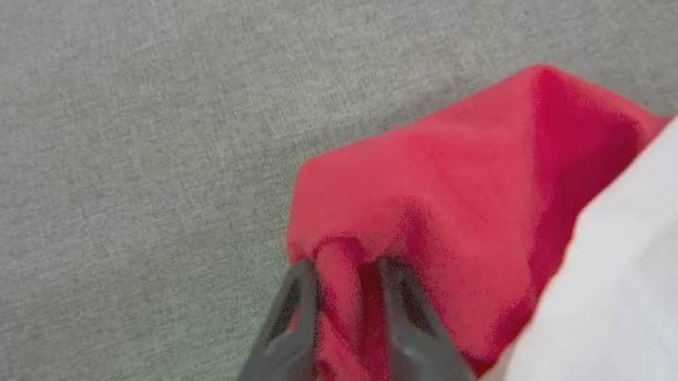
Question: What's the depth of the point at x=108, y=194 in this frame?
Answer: Around 6.6 inches.

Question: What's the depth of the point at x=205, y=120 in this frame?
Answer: Around 6.7 inches.

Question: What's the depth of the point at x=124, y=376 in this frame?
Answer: Around 5.8 inches.

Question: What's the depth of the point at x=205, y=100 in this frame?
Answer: Around 6.8 inches.

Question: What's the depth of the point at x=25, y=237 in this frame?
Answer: Around 6.6 inches.

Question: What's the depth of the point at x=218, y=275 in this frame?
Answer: Around 6.0 inches.

